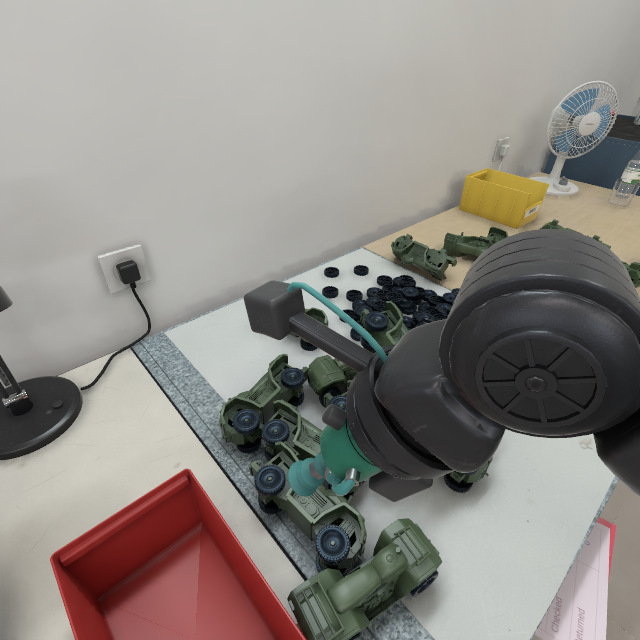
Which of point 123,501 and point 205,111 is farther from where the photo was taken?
point 205,111

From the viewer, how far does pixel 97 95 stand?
626 mm

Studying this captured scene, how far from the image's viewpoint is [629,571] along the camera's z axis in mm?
1224

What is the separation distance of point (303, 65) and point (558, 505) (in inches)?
37.16

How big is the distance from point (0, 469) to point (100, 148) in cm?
53.6

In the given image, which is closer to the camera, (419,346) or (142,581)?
(419,346)

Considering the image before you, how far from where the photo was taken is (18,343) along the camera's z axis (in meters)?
0.720

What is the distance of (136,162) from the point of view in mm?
711

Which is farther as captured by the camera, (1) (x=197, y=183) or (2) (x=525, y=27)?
(2) (x=525, y=27)

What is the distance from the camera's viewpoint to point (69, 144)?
632 mm

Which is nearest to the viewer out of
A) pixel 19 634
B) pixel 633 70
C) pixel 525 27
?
pixel 19 634

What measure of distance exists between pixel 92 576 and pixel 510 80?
178.2cm

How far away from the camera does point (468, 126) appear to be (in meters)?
1.370

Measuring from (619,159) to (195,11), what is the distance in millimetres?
1873

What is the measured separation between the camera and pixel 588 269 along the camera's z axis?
0.415 ft

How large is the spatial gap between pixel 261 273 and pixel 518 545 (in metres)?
0.793

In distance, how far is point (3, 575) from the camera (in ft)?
1.587

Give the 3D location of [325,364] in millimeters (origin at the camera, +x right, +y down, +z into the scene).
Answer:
(10, 78, 684)

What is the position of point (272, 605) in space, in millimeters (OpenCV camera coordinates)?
(-47, 280, 383)

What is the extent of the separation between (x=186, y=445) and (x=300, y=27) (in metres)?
0.837

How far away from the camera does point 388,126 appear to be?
1.103 metres

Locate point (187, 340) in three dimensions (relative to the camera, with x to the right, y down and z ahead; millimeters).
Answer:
(-286, 44, 842)

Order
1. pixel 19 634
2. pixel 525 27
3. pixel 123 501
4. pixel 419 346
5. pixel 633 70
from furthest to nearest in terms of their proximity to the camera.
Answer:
pixel 633 70 > pixel 525 27 > pixel 123 501 > pixel 19 634 > pixel 419 346
